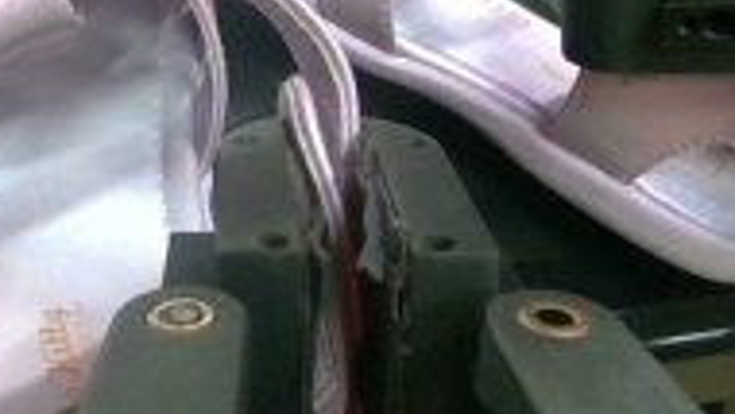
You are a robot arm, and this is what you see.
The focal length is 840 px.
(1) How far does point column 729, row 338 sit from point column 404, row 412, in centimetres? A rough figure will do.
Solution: Best guess: 13 centimetres.
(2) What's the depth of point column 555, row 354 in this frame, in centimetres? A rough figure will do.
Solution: Estimated at 7 centimetres.
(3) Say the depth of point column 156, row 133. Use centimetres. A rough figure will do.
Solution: 15 centimetres, roughly.
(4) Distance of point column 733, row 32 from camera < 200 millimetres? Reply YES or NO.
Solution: YES.
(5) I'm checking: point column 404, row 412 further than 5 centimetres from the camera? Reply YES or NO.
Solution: YES.
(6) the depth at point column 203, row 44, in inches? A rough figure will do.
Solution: Roughly 6 inches from the viewpoint.
